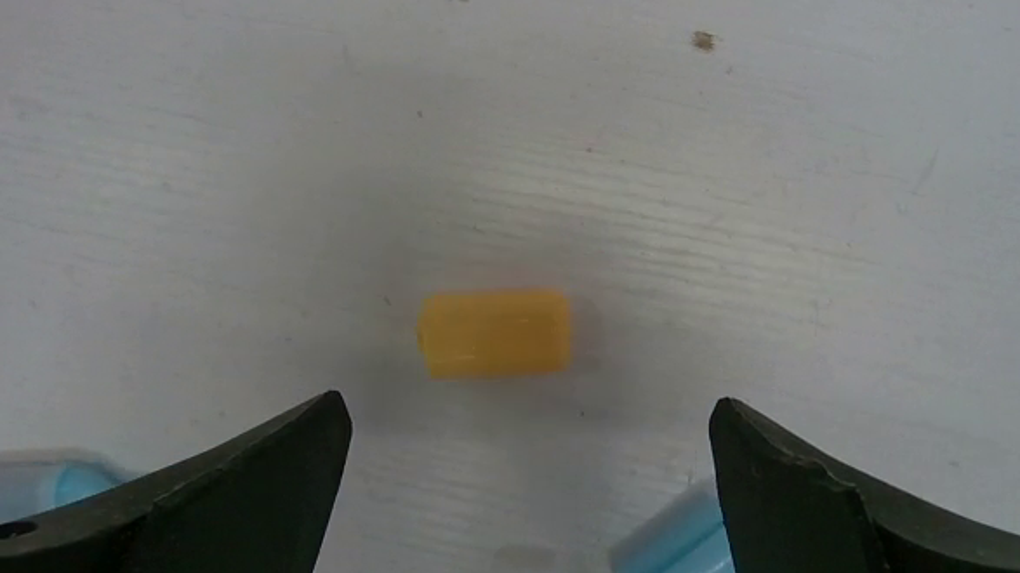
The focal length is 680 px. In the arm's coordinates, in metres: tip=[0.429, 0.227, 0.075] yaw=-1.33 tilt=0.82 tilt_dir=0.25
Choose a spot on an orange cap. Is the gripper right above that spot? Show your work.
Orange cap: pixel (508, 330)
Going straight down, the gripper lands at: (539, 379)
Error right in the picture ≈ -0.007 m
Error up in the picture ≈ 0.016 m
Picture right, in the arm's axes = (cos(yaw), sin(yaw)) = (cos(-1.33), sin(-1.33)) = (0.238, -0.971)
Picture up, in the arm's axes = (-sin(yaw), cos(yaw)) = (0.971, 0.238)
Move = error right · picture right + error up · picture up = -0.007 · (0.238, -0.971) + 0.016 · (0.971, 0.238) = (0.014, 0.011) m
New position = tip + move = (0.429, 0.227) + (0.014, 0.011) = (0.443, 0.238) m
Distance to move = √(0.014² + 0.011²) = 0.018 m
Lined up (within 0.02 m)? 0.018 < 0.02, so yes
